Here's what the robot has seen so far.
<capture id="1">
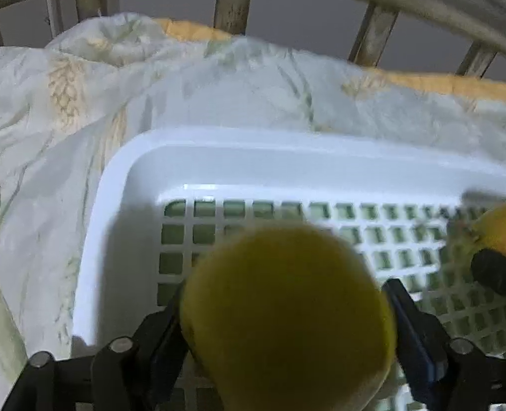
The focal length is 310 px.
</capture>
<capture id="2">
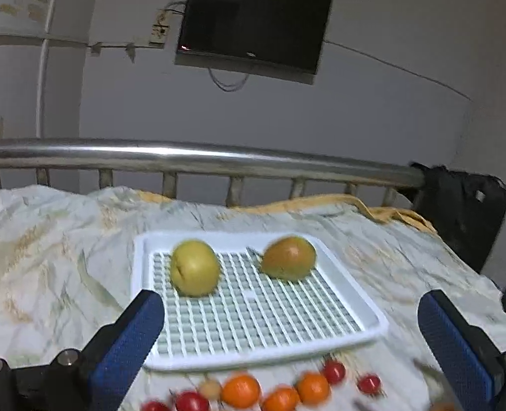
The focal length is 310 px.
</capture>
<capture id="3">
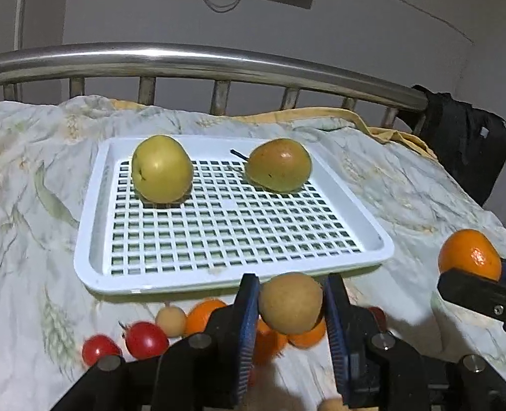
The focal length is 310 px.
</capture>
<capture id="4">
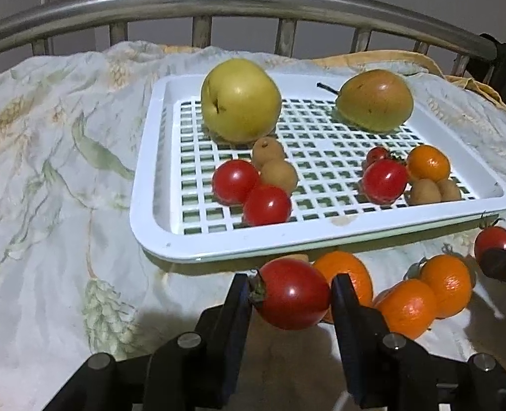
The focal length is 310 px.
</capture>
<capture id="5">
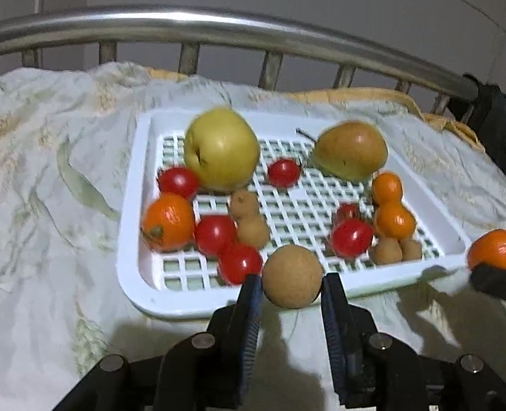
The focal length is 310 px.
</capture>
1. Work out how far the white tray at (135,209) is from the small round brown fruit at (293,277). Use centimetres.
14.1 cm
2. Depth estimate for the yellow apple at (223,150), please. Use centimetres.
24.0 cm
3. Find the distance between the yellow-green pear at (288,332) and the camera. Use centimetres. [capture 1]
7.1 cm
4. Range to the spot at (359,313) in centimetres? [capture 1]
7.5 cm
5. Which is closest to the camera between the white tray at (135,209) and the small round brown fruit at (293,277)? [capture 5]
the small round brown fruit
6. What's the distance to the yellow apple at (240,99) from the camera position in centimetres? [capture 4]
22.2 cm
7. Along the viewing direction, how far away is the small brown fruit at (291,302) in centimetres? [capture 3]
10.5 cm
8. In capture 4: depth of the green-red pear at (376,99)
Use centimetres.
27.2 cm
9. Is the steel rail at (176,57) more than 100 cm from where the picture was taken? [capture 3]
no
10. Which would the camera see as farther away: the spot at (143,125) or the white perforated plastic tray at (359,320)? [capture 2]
the spot at (143,125)
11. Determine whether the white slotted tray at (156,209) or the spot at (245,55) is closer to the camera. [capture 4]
the white slotted tray at (156,209)
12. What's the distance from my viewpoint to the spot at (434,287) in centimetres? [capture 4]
15.2 cm
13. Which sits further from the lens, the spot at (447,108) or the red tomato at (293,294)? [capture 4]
the spot at (447,108)
